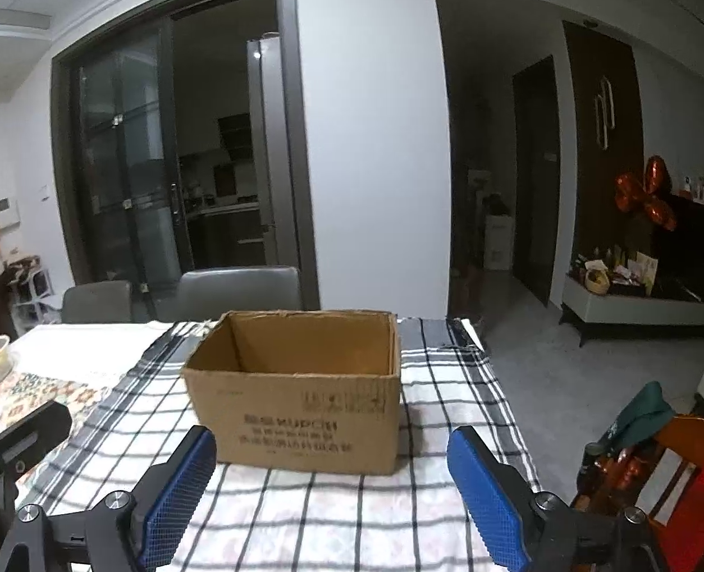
[INFO] the point at 287,539 depth: 0.28 m.
[INFO] the point at 538,367 depth: 1.78 m.
[INFO] the point at 246,164 depth: 3.64 m.
[INFO] the point at 75,207 depth: 1.60 m.
[INFO] the point at 434,518 depth: 0.30 m.
[INFO] the point at 515,282 depth: 3.18 m.
[INFO] depth reading for the point at 385,245: 1.50 m.
